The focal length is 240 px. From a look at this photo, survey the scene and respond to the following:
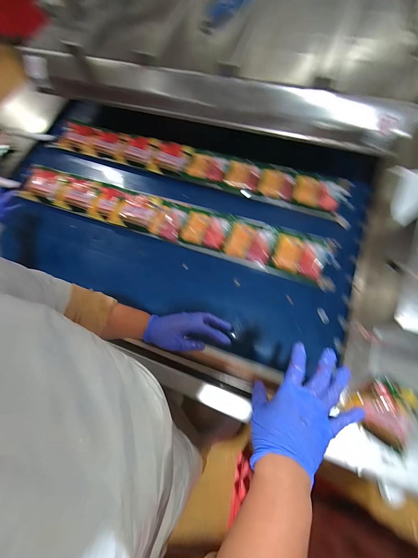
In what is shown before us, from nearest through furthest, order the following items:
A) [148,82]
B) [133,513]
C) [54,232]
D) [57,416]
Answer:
[57,416] → [133,513] → [148,82] → [54,232]

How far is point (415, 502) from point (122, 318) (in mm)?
1492

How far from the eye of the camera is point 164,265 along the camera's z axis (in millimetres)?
736

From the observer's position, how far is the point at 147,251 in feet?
2.449

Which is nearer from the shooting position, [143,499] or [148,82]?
[143,499]

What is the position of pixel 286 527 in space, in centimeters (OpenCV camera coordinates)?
(7.1, 22.8, 21.7)

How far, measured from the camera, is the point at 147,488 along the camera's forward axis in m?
0.260

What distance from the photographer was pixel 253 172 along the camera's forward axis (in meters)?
0.780

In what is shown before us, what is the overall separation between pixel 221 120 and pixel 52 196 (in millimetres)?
626

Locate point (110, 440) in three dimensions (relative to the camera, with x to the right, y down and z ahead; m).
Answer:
(-0.096, 0.157, 0.229)

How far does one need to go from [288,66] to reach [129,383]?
1015 mm

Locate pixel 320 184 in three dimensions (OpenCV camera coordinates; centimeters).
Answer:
(36.1, -30.7, 76.3)

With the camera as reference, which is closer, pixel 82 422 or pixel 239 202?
pixel 82 422

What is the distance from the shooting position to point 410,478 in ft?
1.725

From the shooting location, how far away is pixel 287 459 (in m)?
0.250

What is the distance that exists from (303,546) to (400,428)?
0.414 meters

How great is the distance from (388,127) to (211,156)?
0.500 m

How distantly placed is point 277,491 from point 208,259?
55.7cm

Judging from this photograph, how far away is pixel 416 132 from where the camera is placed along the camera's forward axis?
0.748 m

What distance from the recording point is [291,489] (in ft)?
0.766

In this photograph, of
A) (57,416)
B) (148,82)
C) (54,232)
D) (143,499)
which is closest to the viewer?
(57,416)

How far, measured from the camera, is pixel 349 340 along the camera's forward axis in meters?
0.587

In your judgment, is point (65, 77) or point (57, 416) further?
point (65, 77)
